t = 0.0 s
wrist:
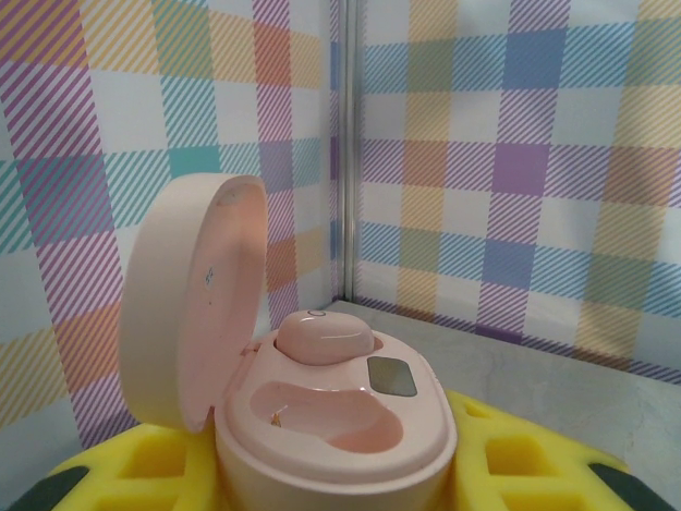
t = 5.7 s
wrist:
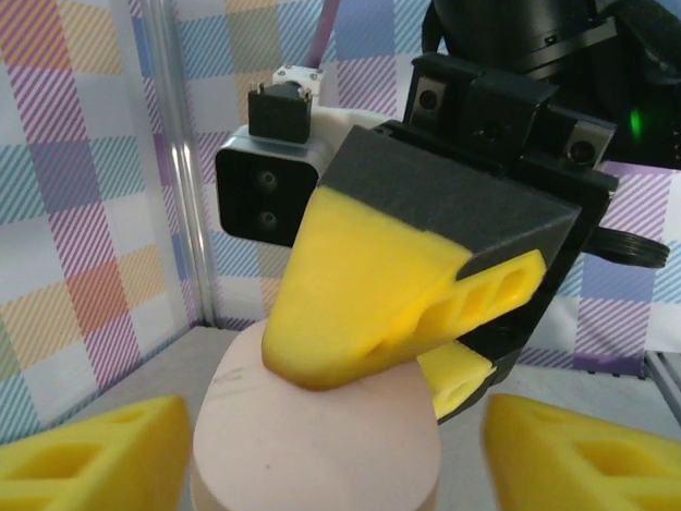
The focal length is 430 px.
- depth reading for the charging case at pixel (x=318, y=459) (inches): 2.7
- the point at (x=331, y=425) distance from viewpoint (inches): 2.9
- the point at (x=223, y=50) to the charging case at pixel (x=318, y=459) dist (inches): 29.1
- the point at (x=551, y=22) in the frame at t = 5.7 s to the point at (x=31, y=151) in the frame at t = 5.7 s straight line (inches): 23.0
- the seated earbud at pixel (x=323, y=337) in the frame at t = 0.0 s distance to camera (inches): 3.3
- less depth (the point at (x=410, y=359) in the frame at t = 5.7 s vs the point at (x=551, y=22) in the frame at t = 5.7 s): point at (x=410, y=359) in the frame at t = 5.7 s
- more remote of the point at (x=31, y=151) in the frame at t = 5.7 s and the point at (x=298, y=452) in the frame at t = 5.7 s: point at (x=31, y=151) in the frame at t = 5.7 s
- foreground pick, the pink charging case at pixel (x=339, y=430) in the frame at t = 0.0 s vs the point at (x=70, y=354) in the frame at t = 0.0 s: pink charging case at pixel (x=339, y=430) in the frame at t = 0.0 s
